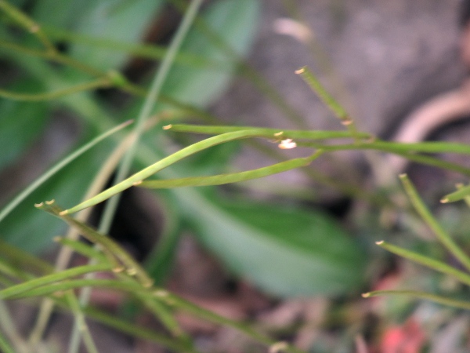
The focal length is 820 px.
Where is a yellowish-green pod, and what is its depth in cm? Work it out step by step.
Location: (161, 166)
Opposite edges: (61, 213), (257, 132)
Size in the image = sqrt((257 - 61)^2 + (213 - 132)^2) = 212 px
Real size: about 3.0 cm
Distance = focal length * real size / size in the image = 820 * 3.0 / 212 = 11.6 cm
